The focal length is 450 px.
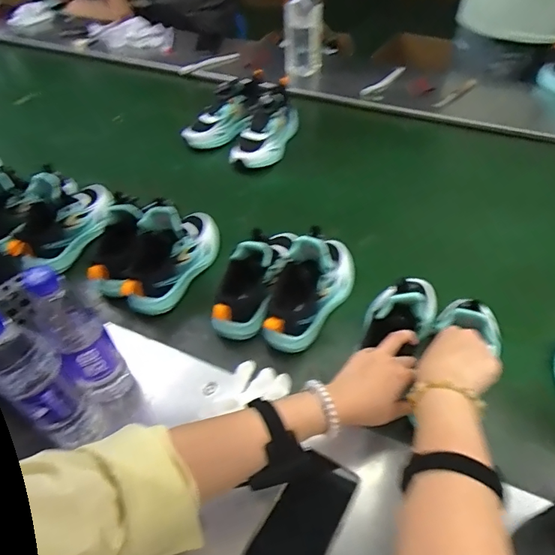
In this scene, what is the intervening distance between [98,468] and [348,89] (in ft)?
3.62

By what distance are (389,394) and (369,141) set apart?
0.67 m

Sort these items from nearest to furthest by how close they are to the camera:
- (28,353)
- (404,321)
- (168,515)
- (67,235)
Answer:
(168,515)
(28,353)
(404,321)
(67,235)

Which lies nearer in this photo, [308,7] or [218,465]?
[218,465]

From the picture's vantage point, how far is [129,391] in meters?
0.61

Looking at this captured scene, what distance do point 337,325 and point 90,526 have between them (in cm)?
44.2

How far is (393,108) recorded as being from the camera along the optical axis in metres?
1.06

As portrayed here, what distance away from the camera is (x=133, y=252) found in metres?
0.71

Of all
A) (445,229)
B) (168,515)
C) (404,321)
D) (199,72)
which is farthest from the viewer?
(199,72)

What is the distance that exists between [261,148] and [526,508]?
737mm

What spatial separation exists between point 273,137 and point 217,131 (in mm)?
134

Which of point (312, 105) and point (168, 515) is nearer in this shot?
point (168, 515)

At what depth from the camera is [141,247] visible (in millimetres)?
702

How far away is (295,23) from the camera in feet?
3.60

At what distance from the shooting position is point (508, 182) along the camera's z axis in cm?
93.2

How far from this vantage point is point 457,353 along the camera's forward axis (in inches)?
18.16

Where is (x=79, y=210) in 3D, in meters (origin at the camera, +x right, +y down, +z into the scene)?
(-0.355, -0.120, 0.801)

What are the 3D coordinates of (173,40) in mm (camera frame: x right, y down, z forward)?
(-311, -708, 1336)

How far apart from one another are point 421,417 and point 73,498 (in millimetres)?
295

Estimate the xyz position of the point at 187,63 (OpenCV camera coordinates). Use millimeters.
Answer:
(-251, -594, 1237)

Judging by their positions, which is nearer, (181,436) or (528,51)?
(181,436)

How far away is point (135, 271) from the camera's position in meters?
0.67

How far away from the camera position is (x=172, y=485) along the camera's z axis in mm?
362
